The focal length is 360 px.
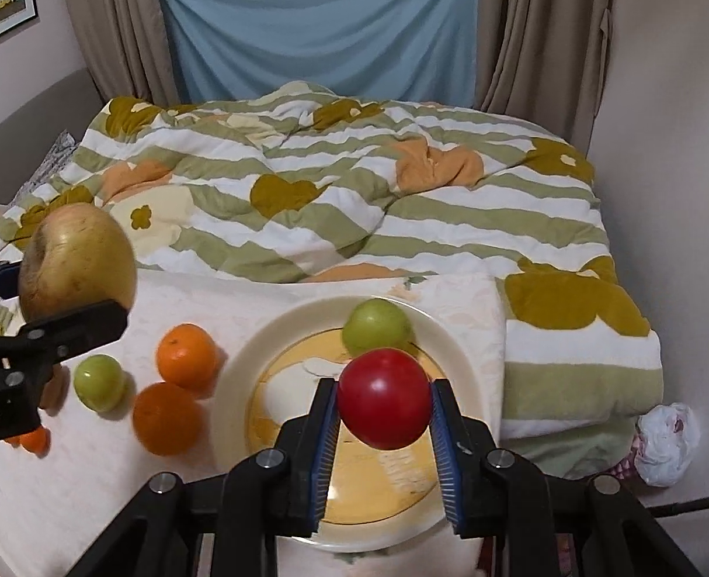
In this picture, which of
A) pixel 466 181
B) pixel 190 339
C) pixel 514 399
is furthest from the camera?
pixel 466 181

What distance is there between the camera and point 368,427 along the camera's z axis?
0.341ft

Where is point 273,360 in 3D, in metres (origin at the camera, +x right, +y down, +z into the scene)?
(-0.069, 0.060, 0.293)

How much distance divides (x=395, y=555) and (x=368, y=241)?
0.552 m

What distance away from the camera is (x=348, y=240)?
640 mm

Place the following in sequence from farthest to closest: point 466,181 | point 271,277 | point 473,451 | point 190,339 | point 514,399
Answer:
point 466,181
point 271,277
point 514,399
point 190,339
point 473,451

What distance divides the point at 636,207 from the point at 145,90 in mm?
1890

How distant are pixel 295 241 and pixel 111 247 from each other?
1.520 feet

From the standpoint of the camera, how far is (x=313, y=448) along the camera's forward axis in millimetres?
80

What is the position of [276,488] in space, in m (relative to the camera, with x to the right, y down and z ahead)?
(-0.018, 0.044, 0.070)

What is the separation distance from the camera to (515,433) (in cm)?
40.7

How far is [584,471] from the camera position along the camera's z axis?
0.479 meters

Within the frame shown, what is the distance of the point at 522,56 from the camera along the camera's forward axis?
921 mm

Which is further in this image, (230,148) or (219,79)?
(219,79)

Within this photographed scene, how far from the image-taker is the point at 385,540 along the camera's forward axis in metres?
0.175

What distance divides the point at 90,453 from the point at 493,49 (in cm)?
140.5

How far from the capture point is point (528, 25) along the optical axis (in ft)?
2.701

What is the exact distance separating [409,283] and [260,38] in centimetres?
141.0

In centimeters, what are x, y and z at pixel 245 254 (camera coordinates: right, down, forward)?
(-18.5, -5.8, 59.0)

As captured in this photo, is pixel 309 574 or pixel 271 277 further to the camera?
pixel 271 277

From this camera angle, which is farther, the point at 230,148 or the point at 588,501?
the point at 230,148

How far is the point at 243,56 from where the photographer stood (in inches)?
49.79

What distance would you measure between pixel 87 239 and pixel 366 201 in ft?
2.003
